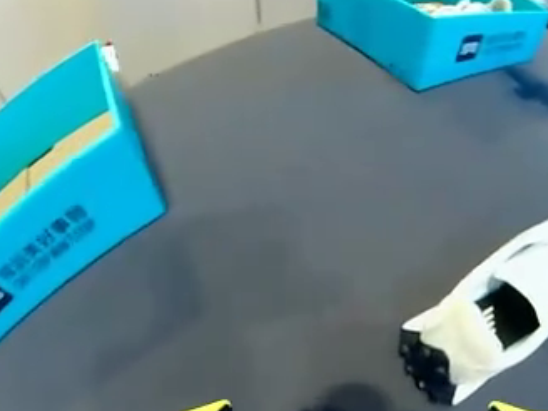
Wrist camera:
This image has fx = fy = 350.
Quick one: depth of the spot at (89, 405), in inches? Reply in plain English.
The spot at (89, 405) lies at roughly 12.1 in from the camera.
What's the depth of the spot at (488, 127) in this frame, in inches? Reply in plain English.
Measured from the camera, the spot at (488, 127) is 18.3 in away.
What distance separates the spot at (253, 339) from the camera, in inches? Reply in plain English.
The spot at (253, 339) appears at a camera distance of 12.9 in.
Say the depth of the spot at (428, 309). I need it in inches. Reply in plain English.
The camera sees the spot at (428, 309) at a depth of 12.6 in.
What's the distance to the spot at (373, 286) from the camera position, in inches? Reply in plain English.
The estimated depth of the spot at (373, 286) from the camera is 13.5 in.
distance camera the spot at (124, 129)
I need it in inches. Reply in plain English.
Seen from the camera, the spot at (124, 129) lies at a depth of 13.2 in.
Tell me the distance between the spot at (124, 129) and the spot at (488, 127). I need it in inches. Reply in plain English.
distance from the spot at (124, 129) to the spot at (488, 127) is roughly 19.4 in
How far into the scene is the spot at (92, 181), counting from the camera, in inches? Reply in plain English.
The depth at the spot at (92, 181) is 13.3 in.
